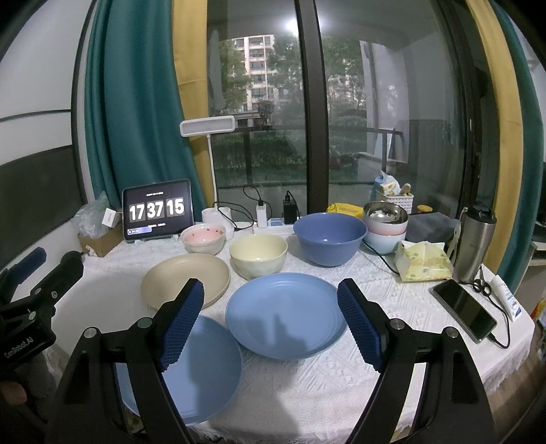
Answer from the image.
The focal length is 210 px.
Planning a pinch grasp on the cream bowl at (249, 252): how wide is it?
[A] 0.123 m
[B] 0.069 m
[A]
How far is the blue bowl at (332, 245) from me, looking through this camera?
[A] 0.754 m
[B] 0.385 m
[B]
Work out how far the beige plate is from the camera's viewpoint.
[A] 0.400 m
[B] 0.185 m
[A]
